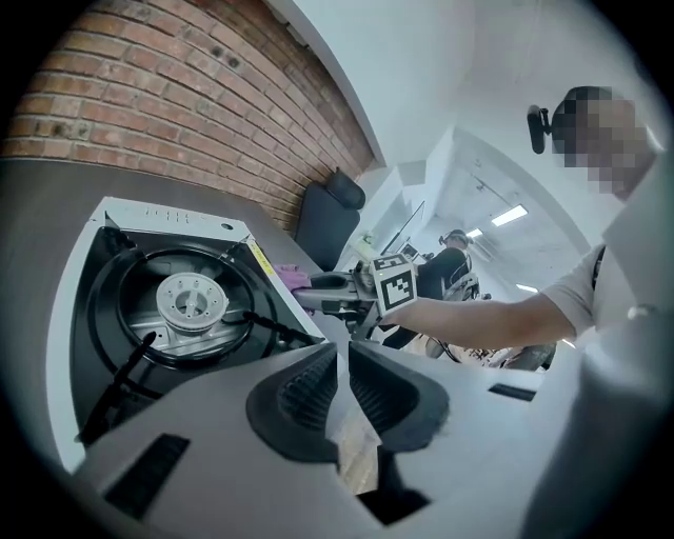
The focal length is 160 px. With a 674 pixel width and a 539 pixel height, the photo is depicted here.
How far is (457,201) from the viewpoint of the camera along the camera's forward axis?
3.407 m

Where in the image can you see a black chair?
(329, 210)

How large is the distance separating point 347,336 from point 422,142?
54.61 inches

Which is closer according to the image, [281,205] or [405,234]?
[281,205]

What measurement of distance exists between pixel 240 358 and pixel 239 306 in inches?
2.26

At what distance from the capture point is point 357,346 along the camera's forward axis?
0.325ft

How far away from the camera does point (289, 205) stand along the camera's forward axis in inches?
34.81

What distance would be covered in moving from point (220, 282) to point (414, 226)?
296.3 centimetres

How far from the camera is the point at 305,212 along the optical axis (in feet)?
2.768

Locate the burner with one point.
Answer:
[192,304]

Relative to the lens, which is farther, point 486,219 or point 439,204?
point 439,204

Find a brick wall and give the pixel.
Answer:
(178, 115)

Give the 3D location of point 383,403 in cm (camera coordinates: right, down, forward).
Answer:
(2.4, 7.5, 6.9)

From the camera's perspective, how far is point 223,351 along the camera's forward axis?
0.102 metres

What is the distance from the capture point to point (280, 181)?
732 millimetres

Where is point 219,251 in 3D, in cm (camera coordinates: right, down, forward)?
(-16.7, -2.1, 19.1)

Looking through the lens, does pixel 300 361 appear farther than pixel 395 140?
No

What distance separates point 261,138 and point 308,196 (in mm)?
365

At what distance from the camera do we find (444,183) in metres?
3.143

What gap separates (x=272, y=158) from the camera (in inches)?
24.08
